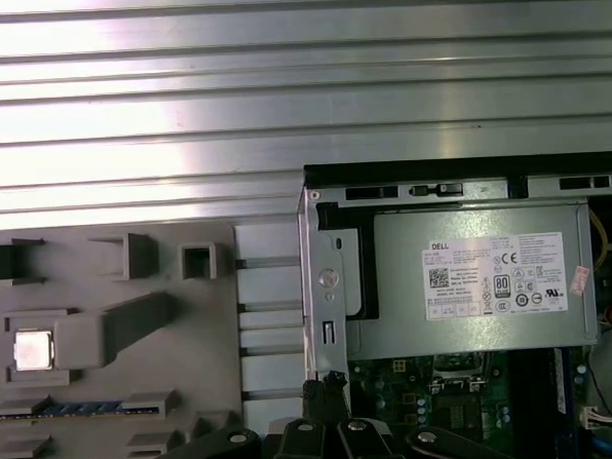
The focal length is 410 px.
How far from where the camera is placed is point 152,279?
361 mm

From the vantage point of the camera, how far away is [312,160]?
37.8 cm

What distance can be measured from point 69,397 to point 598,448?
453 mm

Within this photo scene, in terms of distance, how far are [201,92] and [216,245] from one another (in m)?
0.149

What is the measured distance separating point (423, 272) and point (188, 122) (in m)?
0.264

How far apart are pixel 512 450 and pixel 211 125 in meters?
0.397

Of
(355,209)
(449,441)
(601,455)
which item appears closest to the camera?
(449,441)

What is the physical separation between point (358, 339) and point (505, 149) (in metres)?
0.271

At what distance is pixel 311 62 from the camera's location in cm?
38.3

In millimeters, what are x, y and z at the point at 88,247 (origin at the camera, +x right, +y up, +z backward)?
(-195, -17, -360)

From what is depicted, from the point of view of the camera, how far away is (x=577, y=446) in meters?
0.336

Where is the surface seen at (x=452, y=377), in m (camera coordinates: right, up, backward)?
(0.127, -0.129, -0.351)

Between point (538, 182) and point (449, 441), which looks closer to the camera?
point (449, 441)

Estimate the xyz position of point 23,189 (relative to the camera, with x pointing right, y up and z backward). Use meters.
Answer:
(-0.261, 0.037, -0.368)

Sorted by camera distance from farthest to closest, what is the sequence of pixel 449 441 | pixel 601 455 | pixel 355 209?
pixel 601 455 > pixel 355 209 > pixel 449 441

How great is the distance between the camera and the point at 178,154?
1.228ft

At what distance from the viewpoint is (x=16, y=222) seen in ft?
1.201

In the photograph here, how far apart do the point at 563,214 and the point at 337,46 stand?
0.841 feet

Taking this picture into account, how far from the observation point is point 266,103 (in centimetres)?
38.0

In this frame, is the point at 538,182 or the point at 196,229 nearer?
the point at 538,182

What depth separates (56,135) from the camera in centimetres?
37.1

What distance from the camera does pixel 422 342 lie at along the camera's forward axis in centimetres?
21.4

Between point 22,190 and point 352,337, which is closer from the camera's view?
point 352,337
